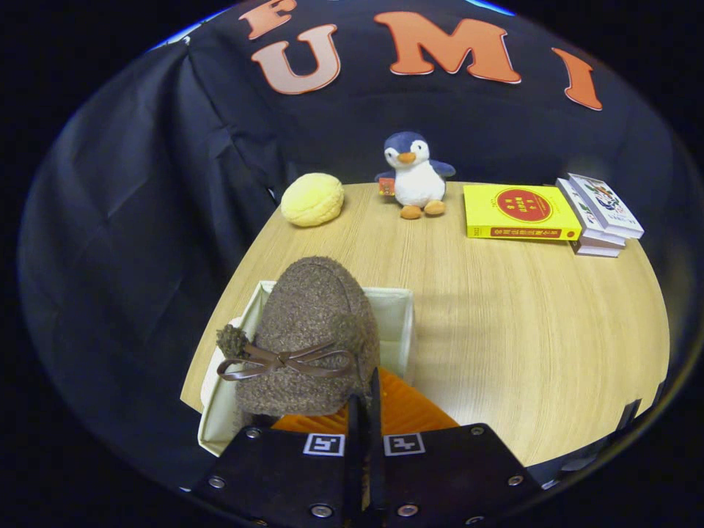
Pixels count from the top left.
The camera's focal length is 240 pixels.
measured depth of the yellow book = 43 cm.
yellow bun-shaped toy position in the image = (312, 199)
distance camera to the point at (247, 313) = 27 cm.
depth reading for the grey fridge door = Grey fridge door not found.
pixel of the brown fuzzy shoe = (310, 334)
